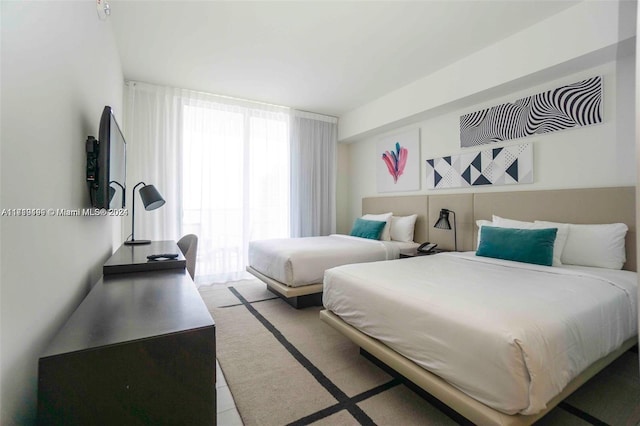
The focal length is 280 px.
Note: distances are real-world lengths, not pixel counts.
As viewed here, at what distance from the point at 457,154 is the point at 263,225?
302 centimetres

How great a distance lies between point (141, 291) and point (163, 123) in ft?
10.5

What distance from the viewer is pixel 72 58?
4.53 feet

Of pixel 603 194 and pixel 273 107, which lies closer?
pixel 603 194

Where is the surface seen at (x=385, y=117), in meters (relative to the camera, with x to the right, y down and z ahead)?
(0.97, -1.42, 4.13)

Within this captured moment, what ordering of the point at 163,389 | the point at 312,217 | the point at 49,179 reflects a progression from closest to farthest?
the point at 163,389 → the point at 49,179 → the point at 312,217

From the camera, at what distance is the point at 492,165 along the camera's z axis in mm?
3141

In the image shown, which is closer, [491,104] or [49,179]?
[49,179]

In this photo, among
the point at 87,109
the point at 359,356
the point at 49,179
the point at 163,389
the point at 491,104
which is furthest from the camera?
the point at 491,104

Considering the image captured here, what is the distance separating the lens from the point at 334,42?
2.79 meters

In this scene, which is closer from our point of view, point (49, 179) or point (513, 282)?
point (49, 179)

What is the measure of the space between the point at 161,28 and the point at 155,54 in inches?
21.4

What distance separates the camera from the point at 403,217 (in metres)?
4.10

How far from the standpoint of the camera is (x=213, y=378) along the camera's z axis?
90cm

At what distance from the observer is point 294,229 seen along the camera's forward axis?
4.77 m

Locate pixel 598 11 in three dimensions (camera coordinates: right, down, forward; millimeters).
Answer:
(2137, -1546, 2135)

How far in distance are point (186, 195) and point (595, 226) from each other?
4548mm

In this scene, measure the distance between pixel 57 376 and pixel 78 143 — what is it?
1.25m

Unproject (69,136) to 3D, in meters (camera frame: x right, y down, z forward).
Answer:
(-1.20, -0.37, 1.33)

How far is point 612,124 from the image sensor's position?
2.33 meters

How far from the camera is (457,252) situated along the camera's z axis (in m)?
3.11

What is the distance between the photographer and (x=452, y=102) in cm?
325

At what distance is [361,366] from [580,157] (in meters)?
2.67
